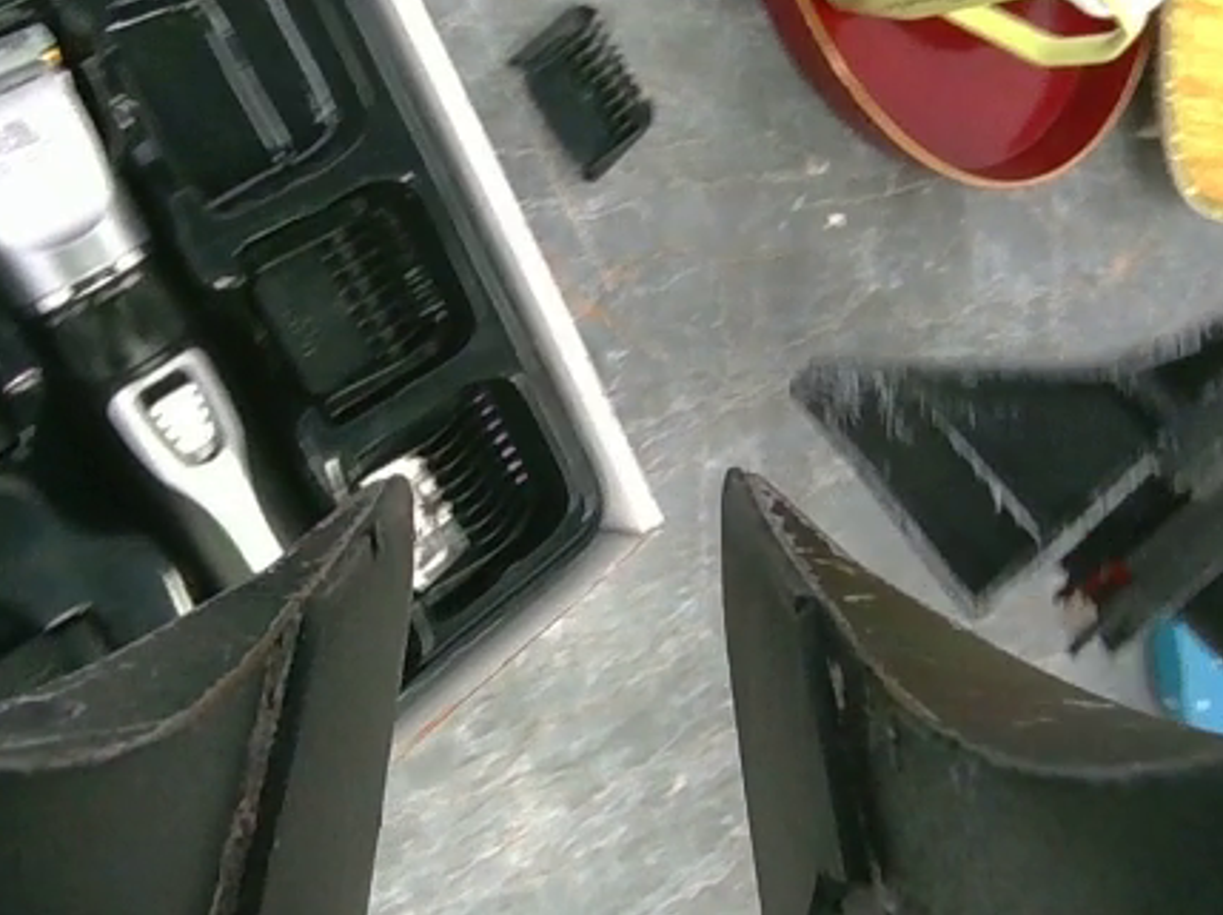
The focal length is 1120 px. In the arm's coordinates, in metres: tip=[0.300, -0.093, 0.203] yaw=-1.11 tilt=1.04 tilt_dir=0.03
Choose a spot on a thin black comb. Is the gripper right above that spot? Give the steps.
Thin black comb: at (577, 78)
Where the gripper would land: (223, 453)
Gap right in the picture ≈ 0.130 m
Gap up in the picture ≈ 0.118 m
Picture right, in the arm's axes = (cos(yaw), sin(yaw)) = (cos(-1.11), sin(-1.11)) = (0.445, -0.896)
Picture up, in the arm's axes = (-sin(yaw), cos(yaw)) = (0.896, 0.445)
Move = gap right × picture right + gap up × picture up = 0.130 × (0.445, -0.896) + 0.118 × (0.896, 0.445) = (0.164, -0.064) m
Target = tip + move = (0.300, -0.093) + (0.164, -0.064) = (0.464, -0.157) m
Length of the move = √(0.164² + (-0.064)²) = 0.176 m
Lined up (within 0.02 m)? 0.176 ≥ 0.02, so no
